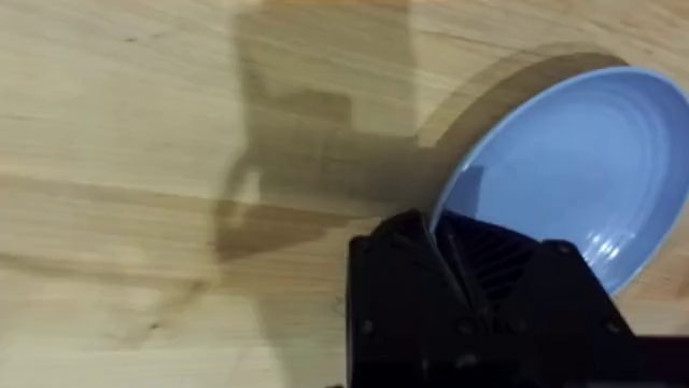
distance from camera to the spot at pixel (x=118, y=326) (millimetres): 192
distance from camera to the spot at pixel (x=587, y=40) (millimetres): 193
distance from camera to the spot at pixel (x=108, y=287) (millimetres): 181
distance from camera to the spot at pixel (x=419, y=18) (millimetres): 165
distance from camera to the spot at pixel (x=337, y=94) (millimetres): 170
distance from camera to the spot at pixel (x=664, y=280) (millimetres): 319
